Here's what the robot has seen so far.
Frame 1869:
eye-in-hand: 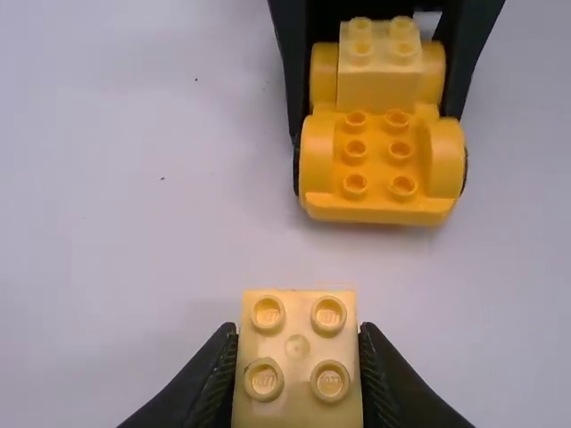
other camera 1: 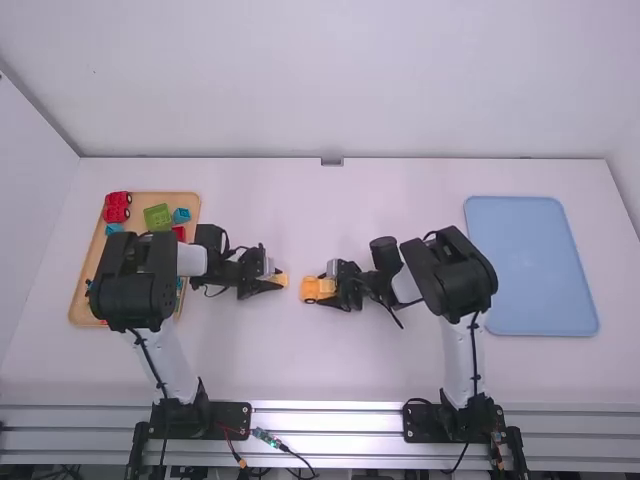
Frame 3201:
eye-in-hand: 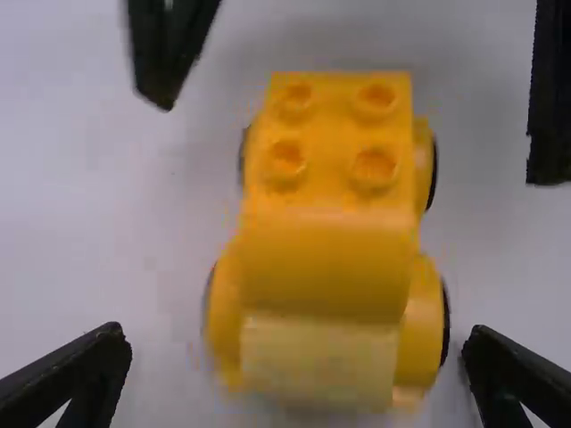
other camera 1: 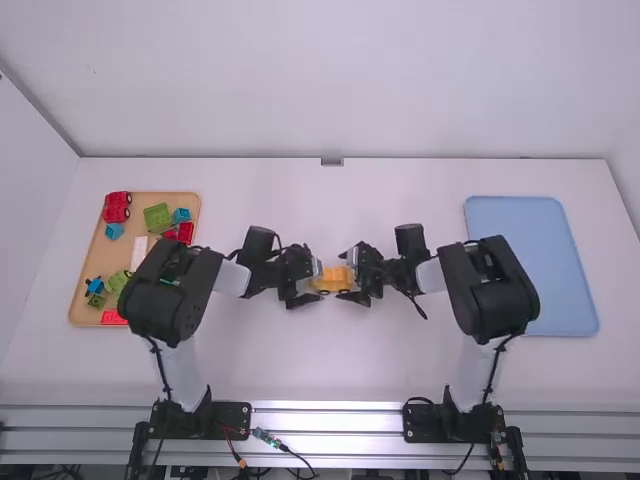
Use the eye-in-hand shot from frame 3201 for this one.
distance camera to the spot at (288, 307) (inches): 2.9
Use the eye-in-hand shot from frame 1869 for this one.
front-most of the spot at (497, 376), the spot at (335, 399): spot at (335, 399)
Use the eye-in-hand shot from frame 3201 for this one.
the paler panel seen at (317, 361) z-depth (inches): 2.9
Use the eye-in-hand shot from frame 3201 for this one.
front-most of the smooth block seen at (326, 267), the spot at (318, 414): smooth block seen at (326, 267)
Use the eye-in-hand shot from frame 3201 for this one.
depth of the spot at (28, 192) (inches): 5.7
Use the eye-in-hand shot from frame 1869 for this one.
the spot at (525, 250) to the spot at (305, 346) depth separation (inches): 1.7
